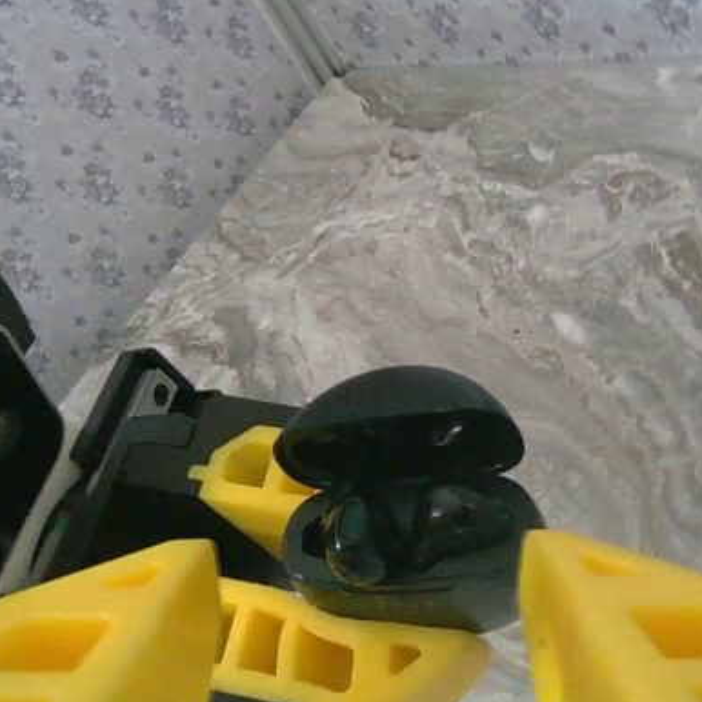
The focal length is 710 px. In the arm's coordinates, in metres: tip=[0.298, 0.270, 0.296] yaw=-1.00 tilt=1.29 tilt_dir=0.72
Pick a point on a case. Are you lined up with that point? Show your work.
Case: at (415, 582)
Spot straight below the gripper: below the image
Offset right in the image ≈ -0.006 m
Offset up in the image ≈ 0.012 m
Image right, in the arm's axes = (cos(yaw), sin(yaw)) = (cos(-1.00), sin(-1.00)) = (0.540, -0.841)
Image up, in the arm's axes = (-sin(yaw), cos(yaw)) = (0.841, 0.540)
Move = offset right × image right + offset up × image up = -0.006 × (0.540, -0.841) + 0.012 × (0.841, 0.540) = (0.007, 0.012) m
New position = tip + move = (0.298, 0.270) + (0.007, 0.012) = (0.305, 0.282) m
Length of the move = √(0.007² + 0.012²) = 0.014 m
Lined up (within 0.02 m)? 0.014 < 0.02, so yes
